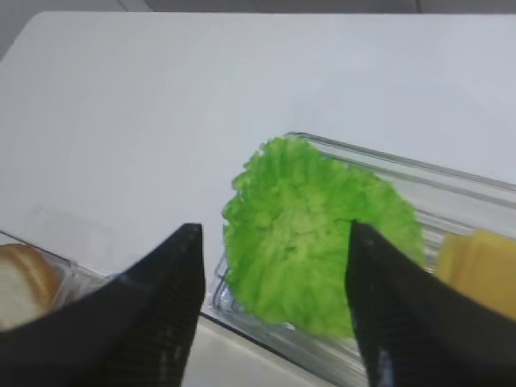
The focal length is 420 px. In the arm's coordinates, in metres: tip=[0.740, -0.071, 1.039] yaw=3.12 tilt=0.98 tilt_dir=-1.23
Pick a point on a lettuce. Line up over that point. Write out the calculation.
Lettuce: pixel (314, 232)
Spot straight below the gripper: (414, 339)
Error right in the picture ≈ -0.045 m
Error up in the picture ≈ 0.063 m
Picture right, in the arm's axes = (cos(yaw), sin(yaw)) = (cos(3.12), sin(3.12)) = (-1.000, 0.022)
Picture up, in the arm's axes = (-sin(yaw), cos(yaw)) = (-0.022, -1.000)
Move = error right * picture right + error up * picture up = -0.045 * (-1.000, 0.022) + 0.063 * (-0.022, -1.000) = (0.044, -0.064) m
New position = tip + move = (0.740, -0.071) + (0.044, -0.064) = (0.784, -0.135) m
Length of the move = sqrt(0.044^2 + (-0.064)^2) = 0.078 m
Lined up before moving (within 0.02 m)? 0.078 >= 0.02, so no
